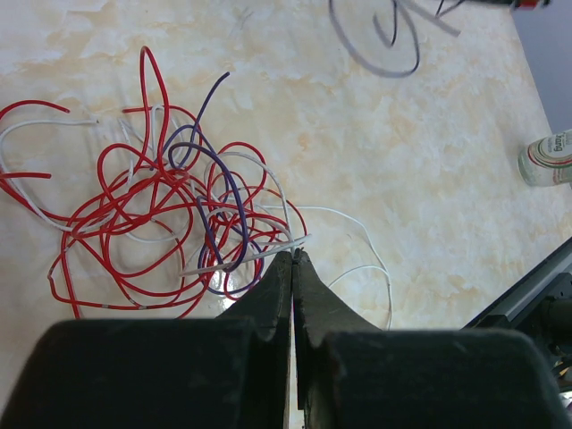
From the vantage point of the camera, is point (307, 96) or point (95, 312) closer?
point (95, 312)

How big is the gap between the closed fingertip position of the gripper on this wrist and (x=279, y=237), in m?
0.089

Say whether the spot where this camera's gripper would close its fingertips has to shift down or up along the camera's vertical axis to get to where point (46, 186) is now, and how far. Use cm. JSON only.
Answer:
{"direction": "up", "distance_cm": 3.4}

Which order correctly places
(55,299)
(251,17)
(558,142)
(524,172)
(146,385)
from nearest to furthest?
(146,385) < (55,299) < (251,17) < (558,142) < (524,172)

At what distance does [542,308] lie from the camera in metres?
0.414

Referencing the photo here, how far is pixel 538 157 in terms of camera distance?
1.486 ft

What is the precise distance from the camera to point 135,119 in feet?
0.686

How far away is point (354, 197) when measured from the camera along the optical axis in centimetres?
29.5

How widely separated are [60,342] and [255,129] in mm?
234

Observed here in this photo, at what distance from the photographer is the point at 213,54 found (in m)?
0.247

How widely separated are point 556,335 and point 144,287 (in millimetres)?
443

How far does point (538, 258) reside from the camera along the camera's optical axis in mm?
458

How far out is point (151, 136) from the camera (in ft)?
0.695

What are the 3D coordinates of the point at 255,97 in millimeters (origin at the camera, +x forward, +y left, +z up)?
(260, 26, 87)

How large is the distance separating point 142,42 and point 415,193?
0.863ft

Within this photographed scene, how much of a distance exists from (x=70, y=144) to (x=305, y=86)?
0.180 meters

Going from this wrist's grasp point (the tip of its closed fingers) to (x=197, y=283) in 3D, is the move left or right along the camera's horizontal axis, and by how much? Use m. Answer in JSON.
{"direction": "left", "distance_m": 0.057}

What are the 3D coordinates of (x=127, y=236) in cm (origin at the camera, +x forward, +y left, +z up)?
(19.4, 9.1, -1.2)

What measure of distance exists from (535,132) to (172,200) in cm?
56.7

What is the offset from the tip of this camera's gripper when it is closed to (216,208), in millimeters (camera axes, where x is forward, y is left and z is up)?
(61, 45, 23)

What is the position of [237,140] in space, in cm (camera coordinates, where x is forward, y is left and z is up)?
(24.5, 3.7, 5.2)

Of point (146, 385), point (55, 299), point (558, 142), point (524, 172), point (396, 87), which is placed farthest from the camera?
point (524, 172)

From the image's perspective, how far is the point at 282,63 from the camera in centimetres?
28.1

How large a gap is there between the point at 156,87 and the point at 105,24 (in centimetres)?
4.5

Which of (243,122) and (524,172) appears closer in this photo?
(243,122)

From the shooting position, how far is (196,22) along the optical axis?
0.803ft

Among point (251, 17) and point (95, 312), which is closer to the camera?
point (95, 312)
